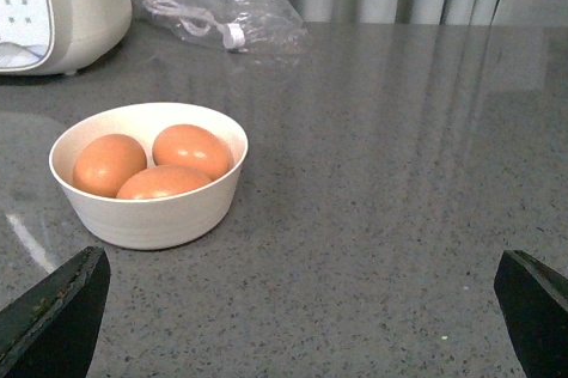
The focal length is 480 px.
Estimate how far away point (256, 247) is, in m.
0.284
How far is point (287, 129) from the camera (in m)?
0.416
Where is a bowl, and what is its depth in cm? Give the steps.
Location: (165, 221)
Edge pixels: (54, 176), (238, 176)
Apparent span = 238 - 54 = 184 px
Real span ≈ 10.4 cm
Distance = focal length * real span / apparent span = 480 * 10.4 / 184 = 27.1 cm
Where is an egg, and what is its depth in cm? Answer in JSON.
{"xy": [113, 158], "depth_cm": 29.0}
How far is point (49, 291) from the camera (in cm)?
8.2
